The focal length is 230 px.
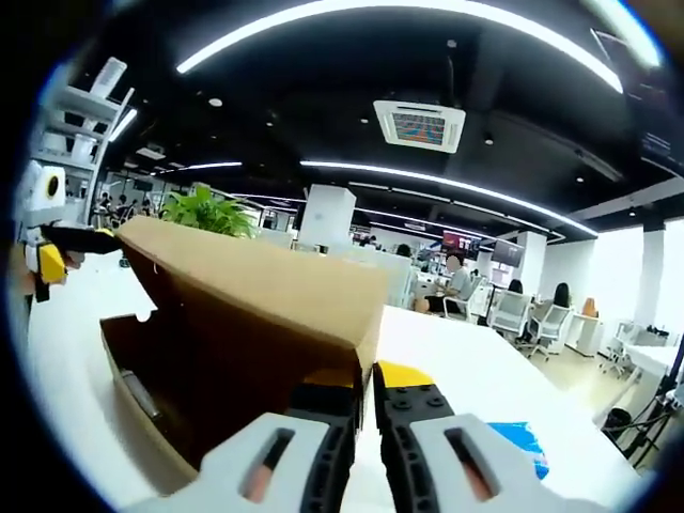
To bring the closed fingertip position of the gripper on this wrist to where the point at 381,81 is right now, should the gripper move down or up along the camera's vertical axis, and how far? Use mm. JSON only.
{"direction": "up", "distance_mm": 1917}

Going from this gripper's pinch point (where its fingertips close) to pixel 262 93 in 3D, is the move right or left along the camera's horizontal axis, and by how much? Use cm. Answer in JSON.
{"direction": "left", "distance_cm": 126.7}

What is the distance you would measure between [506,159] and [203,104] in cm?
462.4

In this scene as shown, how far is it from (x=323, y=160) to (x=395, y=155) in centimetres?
149.9

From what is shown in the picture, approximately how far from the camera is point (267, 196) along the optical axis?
4925 millimetres

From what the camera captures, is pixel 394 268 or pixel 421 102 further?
pixel 421 102

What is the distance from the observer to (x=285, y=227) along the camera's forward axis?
511.3 centimetres

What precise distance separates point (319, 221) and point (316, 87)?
3.352 metres

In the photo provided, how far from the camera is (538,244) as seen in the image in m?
4.331

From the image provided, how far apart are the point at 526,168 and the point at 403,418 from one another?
3797 mm

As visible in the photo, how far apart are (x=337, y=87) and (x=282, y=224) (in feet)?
12.048

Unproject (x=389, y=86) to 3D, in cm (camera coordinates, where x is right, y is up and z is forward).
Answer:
(31.4, 183.8, 182.6)

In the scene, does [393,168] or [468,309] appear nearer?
[468,309]

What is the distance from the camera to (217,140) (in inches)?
131.63

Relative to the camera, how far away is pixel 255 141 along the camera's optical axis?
348.4cm

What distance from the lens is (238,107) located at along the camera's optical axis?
238.7 centimetres

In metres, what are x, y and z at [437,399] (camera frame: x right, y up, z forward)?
(0.029, -0.052, 0.069)

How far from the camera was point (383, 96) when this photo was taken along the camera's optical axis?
6.660 feet

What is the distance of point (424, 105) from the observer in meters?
1.792

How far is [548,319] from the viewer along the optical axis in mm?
2274

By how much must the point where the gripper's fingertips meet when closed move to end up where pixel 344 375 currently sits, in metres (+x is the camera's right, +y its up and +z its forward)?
(-0.018, 0.004, -0.036)

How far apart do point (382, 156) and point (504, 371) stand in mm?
3749

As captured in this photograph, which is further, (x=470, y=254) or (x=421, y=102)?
(x=470, y=254)

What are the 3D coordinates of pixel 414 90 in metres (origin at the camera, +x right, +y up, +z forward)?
(0.569, 1.784, 1.806)

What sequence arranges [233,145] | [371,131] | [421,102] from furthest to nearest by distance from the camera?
1. [233,145]
2. [371,131]
3. [421,102]

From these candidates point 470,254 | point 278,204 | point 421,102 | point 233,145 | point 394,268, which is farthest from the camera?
point 278,204

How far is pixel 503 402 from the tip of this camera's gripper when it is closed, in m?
0.394
